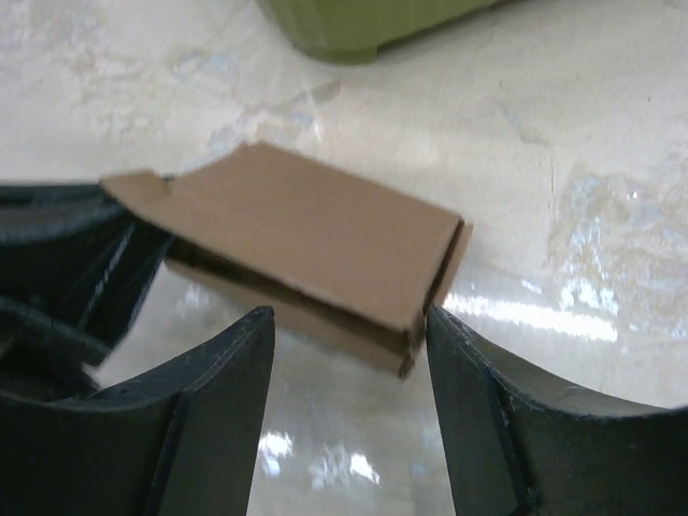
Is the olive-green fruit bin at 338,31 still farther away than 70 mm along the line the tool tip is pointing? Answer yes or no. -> yes
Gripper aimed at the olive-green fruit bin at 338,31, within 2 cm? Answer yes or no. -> no
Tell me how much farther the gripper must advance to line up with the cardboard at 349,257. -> 1.0 in
